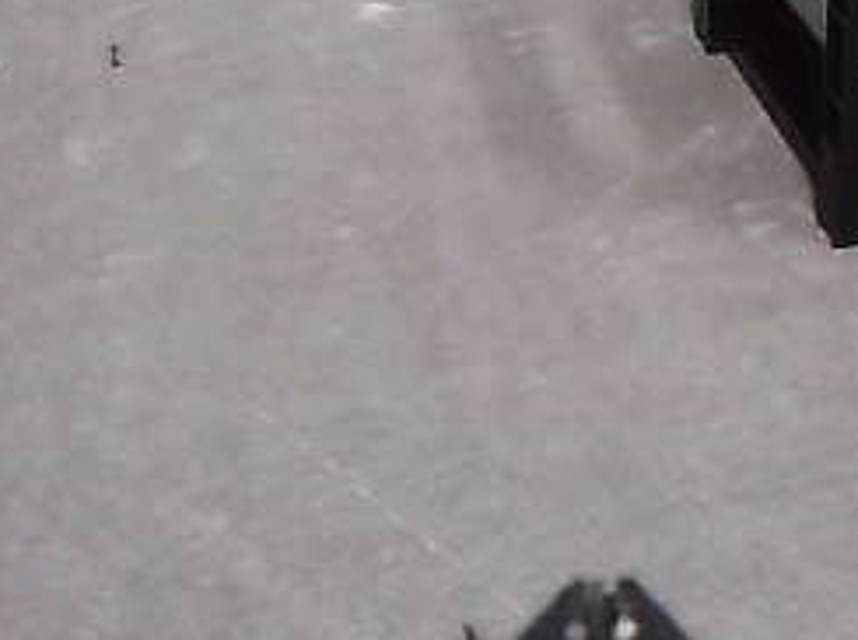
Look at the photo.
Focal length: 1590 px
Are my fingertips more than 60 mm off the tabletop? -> yes
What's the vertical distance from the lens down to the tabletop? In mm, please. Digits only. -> 203
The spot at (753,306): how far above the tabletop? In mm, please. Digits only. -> 0
